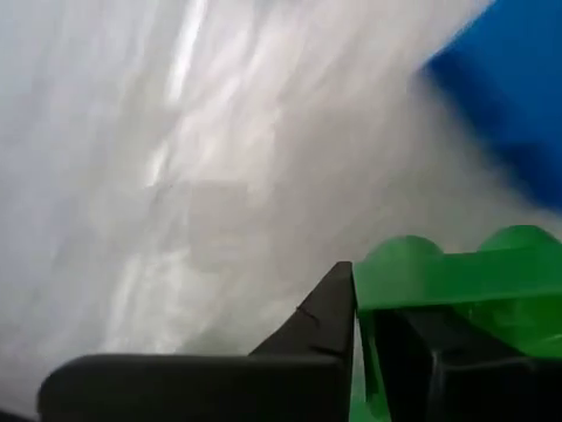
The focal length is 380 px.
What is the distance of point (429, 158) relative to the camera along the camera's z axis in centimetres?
12.2

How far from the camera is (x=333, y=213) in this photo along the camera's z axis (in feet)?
0.42

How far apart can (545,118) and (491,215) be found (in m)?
0.04

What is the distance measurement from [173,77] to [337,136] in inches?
2.20

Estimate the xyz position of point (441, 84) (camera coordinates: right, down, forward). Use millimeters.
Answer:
(52, -40, 117)

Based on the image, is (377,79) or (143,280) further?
(143,280)

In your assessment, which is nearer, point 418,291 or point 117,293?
point 418,291

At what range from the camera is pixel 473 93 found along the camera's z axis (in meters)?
0.10

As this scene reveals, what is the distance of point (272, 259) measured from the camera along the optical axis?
0.438 feet

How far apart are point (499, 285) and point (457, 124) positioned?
0.197 ft

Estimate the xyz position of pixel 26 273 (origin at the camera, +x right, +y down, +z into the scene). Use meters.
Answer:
(-0.090, 0.022, 0.143)

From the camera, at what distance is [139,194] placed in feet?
0.44

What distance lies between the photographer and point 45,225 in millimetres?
139

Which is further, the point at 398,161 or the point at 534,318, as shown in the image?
the point at 398,161

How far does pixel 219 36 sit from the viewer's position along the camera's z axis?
0.398ft

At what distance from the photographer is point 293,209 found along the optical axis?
12.9 cm

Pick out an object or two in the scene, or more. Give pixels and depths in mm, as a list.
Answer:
- green studded block [514, 297]: 76 mm

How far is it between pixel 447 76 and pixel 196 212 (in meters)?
0.09
